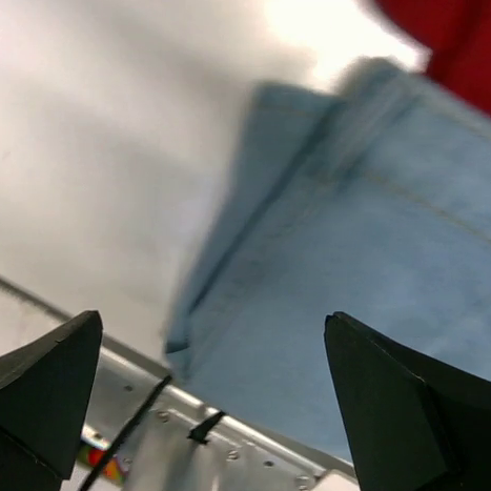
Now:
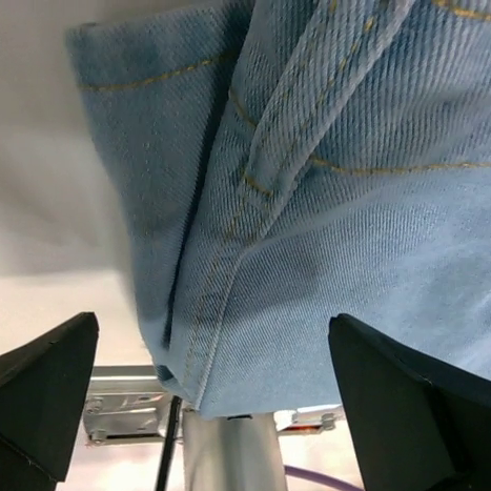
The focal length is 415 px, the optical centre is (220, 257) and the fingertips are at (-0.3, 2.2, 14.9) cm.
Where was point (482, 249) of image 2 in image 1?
[423, 311]
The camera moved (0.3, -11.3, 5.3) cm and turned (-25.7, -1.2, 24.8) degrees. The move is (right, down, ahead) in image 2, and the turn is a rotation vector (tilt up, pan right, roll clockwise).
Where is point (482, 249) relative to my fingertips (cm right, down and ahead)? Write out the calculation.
Match in image 1: (423, 311)
Lens distortion: small
With the camera's turn undone = (423, 311) rotated by (25.7, 1.2, -24.8) degrees = (415, 20)
Shift in y = 20 - 249 = -229 px
Pixels from centre = 20 - 257 = -237 px
Depth = (focal length * move down - pixels from centre * move ahead) / shift = (415 * (-11.3) - (-237) * 5.3) / (-229) = (-4689.5 - (-1256.1)) / (-229) = -3433.4 / (-229) = 15.0 cm
Right of the camera = (x - centre x) * depth / focal length = (482 - 220) * 15.0 / 415 = 9.5 cm
Down from the camera = (y - centre y) * depth / focal length = (249 - 257) * 15.0 / 415 = -0.3 cm
Offset = (right, down, depth) - fingertips = (9.5, -0.3, 15.0) - (-0.3, 2.2, 14.9) = (9.8, -2.5, 0.1) cm
Between the fingers? no
